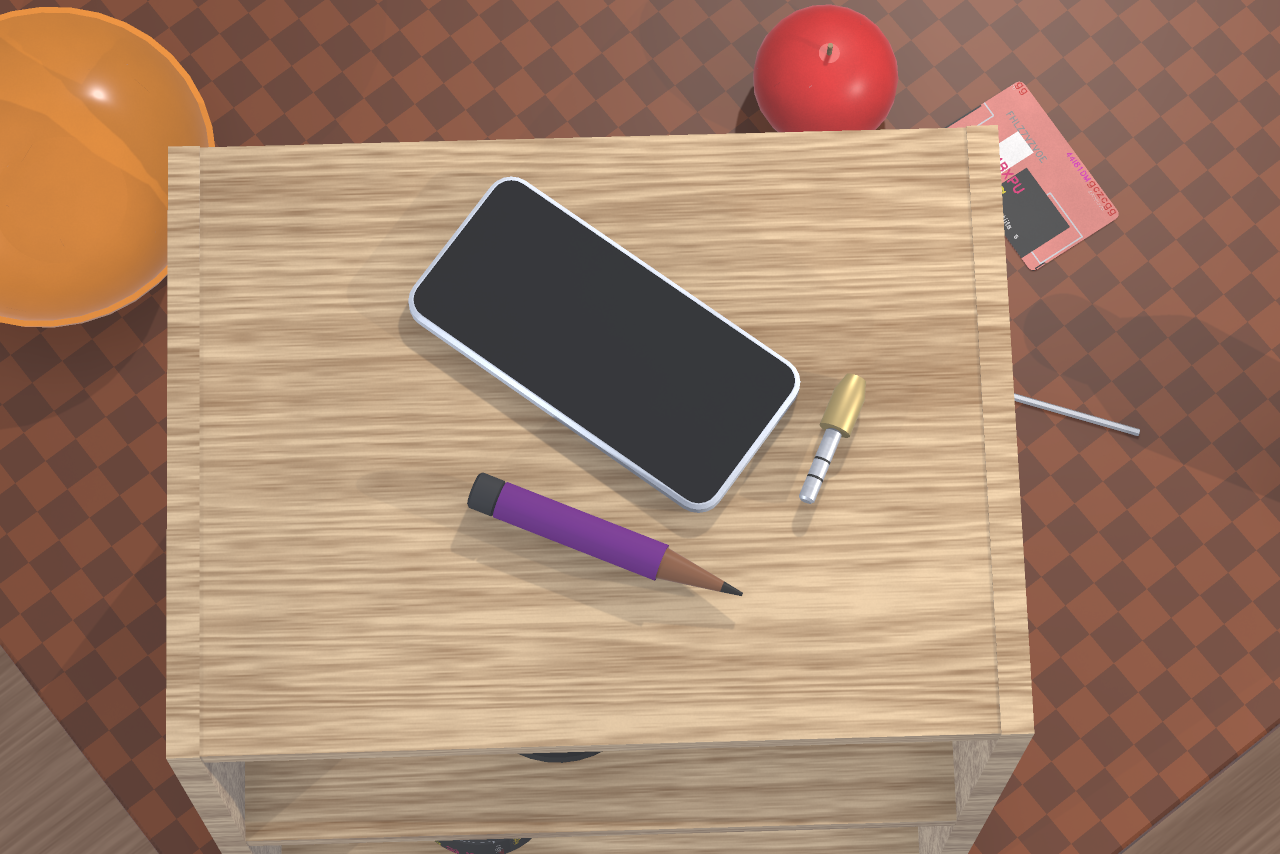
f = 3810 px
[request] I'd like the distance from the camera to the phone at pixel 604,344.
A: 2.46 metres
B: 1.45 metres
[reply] B
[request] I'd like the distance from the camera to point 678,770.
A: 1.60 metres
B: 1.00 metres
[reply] A
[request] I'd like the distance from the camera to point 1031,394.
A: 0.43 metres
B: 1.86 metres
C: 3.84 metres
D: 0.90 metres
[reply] B
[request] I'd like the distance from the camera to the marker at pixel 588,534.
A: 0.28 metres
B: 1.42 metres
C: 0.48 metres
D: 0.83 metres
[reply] B
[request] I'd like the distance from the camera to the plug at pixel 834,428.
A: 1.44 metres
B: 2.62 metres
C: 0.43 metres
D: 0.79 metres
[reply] A
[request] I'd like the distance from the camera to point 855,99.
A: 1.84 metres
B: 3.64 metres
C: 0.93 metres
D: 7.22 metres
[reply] A
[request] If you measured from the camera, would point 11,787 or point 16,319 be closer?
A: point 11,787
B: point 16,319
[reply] B
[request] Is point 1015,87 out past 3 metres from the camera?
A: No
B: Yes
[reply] A
